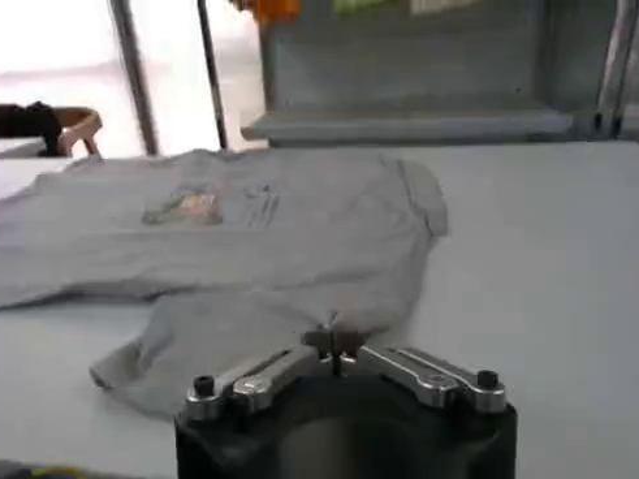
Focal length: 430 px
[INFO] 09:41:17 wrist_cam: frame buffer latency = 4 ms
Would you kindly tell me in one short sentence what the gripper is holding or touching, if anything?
The gripper's closed fingertips appear to be pinching the fabric of a grey shirt.

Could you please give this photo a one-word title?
Laundry

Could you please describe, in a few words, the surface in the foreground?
A plain white tabletop

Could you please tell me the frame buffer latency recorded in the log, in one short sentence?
The log records a frame buffer latency of 4 ms.

Tell me the distance from the camera to pixel [293, 307].
approximately 0.28 m

Pixel [99, 47] is less than 0.9 m from camera, true?
no

Find the distance between the shirt near [263, 233] and the camera.
approximately 0.40 m

